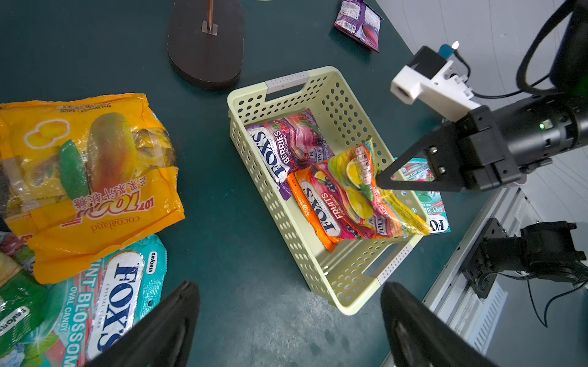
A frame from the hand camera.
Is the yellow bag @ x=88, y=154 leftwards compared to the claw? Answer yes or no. Yes
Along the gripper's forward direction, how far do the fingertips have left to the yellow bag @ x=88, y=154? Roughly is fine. 14 centimeters
